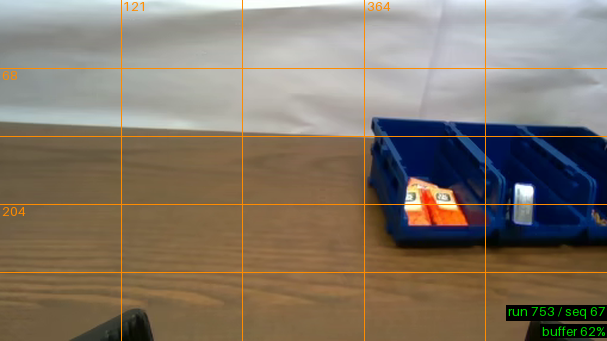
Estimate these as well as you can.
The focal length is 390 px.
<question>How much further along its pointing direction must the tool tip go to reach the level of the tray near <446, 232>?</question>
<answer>approx. 0.254 m</answer>
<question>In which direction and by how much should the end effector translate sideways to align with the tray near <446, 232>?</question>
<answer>0.096 m right</answer>
